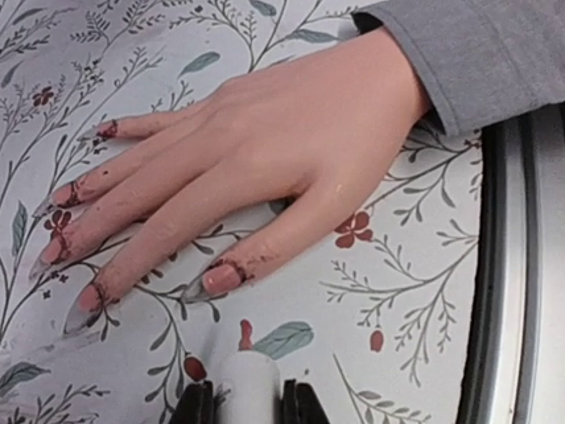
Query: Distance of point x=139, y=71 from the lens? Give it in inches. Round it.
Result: The depth is 9 in.
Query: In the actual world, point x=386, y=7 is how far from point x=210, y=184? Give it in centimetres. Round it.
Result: Approximately 12 cm.
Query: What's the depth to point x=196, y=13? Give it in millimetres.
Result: I'd estimate 258 mm.
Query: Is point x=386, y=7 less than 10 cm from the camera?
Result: no
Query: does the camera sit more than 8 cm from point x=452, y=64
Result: yes
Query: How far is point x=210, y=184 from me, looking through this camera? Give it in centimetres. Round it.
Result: Estimated at 17 cm.
